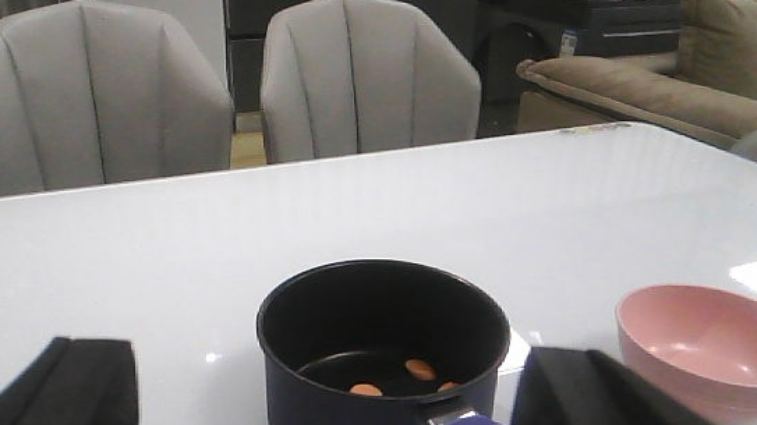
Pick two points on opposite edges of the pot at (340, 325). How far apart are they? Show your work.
Real span: about 14.8 cm
Edge pixels: (268, 412), (495, 384)
Apparent span = sqrt((495 - 268)^2 + (412 - 384)^2) = 229 px
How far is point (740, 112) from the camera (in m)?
1.414
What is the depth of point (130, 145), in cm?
135.7
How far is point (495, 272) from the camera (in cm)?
69.7
